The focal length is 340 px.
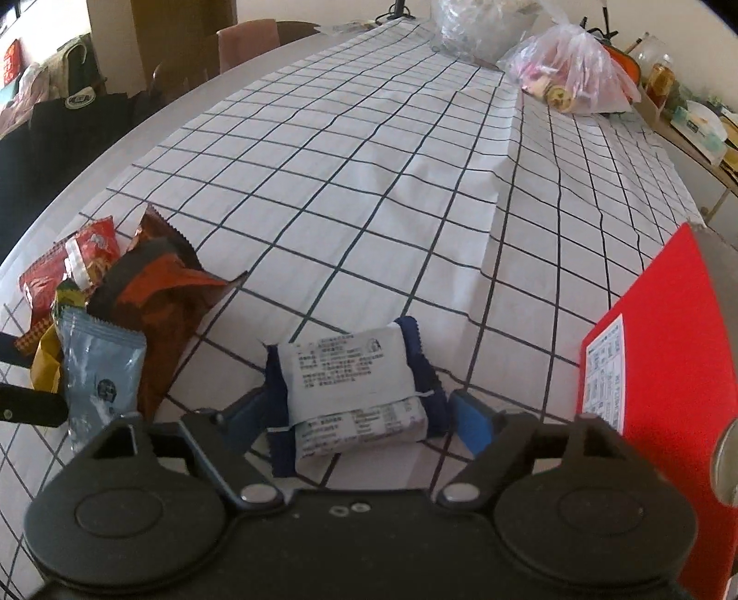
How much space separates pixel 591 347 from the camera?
0.168m

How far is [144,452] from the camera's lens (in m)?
0.061

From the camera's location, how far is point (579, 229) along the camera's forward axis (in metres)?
0.246

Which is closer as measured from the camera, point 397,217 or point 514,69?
point 397,217

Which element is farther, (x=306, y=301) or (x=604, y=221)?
(x=604, y=221)

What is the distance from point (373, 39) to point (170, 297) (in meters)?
0.702

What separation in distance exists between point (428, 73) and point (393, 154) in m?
0.288

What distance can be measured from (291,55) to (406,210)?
1.572ft

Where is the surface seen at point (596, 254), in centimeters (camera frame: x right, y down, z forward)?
(19.0, -4.9, 23.1)

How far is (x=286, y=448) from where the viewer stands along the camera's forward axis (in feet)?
0.420

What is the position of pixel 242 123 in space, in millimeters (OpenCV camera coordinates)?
(-129, -205, 313)

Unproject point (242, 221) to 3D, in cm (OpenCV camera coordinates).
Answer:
(-8.5, -6.6, 22.7)

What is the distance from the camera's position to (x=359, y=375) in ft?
0.476

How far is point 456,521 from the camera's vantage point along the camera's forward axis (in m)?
0.049

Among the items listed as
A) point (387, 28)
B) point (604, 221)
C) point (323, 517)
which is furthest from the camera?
point (387, 28)

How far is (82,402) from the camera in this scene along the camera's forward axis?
0.114 meters

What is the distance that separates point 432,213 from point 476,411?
0.546ft

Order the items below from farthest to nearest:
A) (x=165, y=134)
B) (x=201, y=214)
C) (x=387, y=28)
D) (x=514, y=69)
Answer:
(x=387, y=28) > (x=514, y=69) > (x=165, y=134) > (x=201, y=214)

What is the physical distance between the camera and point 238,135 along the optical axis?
0.299m

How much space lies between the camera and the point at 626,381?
0.121 m

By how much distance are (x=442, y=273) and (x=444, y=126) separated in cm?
21.4

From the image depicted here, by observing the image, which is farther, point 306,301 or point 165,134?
point 165,134

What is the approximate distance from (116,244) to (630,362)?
0.326 m
